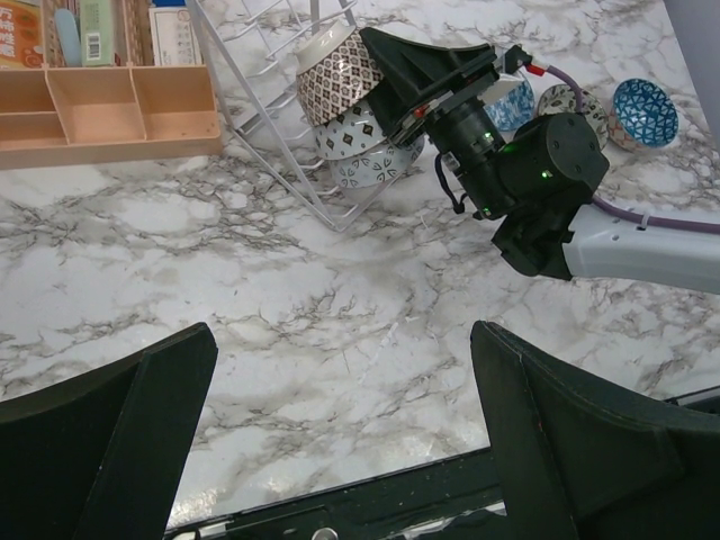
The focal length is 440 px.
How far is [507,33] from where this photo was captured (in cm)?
71.0

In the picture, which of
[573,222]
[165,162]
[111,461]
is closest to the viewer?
[111,461]

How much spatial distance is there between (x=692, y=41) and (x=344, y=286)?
0.803 metres

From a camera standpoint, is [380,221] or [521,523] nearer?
[521,523]

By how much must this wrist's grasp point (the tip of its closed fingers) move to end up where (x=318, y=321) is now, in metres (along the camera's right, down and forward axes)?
(-0.048, 0.037, 0.392)

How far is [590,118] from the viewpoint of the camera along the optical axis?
2.161 ft

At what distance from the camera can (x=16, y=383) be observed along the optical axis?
1.498 feet

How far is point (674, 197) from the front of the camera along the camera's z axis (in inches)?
28.04

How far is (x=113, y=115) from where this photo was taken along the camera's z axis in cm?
51.5

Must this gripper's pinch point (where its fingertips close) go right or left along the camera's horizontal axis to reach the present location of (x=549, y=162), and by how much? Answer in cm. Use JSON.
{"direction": "right", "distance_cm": 15.0}

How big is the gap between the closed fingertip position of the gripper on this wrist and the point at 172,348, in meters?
0.054

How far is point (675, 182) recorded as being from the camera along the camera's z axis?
720 millimetres

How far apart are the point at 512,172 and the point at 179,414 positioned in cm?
33.1

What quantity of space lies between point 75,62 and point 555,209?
537 mm

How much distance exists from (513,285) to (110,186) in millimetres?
531

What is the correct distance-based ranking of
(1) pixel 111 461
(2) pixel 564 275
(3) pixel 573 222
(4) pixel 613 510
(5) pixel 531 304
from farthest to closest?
1. (5) pixel 531 304
2. (2) pixel 564 275
3. (3) pixel 573 222
4. (1) pixel 111 461
5. (4) pixel 613 510

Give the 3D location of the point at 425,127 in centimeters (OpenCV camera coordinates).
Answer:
(5.7, -13.7, 40.7)

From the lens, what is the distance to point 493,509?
53.6 centimetres

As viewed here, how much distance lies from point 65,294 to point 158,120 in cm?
23.5

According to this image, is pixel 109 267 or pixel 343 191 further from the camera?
pixel 343 191

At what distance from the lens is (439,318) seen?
576mm

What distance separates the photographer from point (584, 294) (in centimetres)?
63.4

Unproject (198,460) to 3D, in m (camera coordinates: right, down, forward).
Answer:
(-0.181, 0.202, 0.478)

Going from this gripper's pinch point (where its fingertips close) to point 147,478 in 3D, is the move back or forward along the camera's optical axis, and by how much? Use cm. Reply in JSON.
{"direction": "back", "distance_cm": 4.5}

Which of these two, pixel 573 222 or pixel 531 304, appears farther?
pixel 531 304

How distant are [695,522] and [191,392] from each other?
0.120 meters

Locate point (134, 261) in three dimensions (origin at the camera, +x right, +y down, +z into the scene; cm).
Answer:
(-26.7, -1.7, 50.9)
